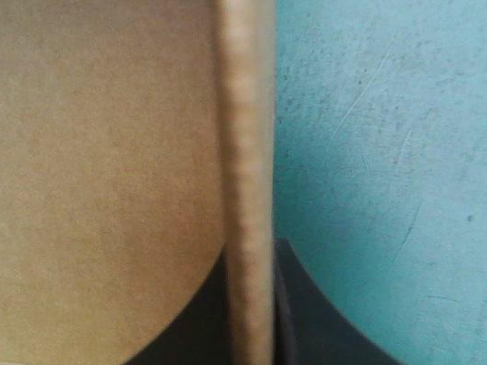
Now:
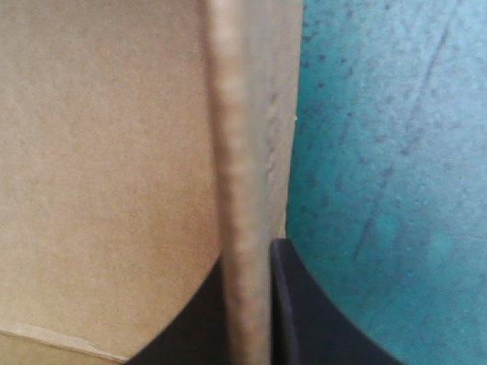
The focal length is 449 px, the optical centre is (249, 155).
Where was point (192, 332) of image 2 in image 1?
on the gripper
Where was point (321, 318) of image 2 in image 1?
on the gripper
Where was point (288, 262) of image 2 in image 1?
on the gripper
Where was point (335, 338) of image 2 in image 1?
on the gripper
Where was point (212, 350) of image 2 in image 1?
on the gripper
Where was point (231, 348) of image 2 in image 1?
on the gripper
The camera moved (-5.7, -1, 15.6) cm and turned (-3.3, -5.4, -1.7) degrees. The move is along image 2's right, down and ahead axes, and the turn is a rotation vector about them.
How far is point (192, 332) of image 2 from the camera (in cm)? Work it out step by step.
Same point in image 1: it moves with the camera, so can't triangulate
Depth by eye ≈ 7.7 cm
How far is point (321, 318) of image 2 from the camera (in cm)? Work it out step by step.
Same point in image 1: it moves with the camera, so can't triangulate
Depth by eye ≈ 8.1 cm
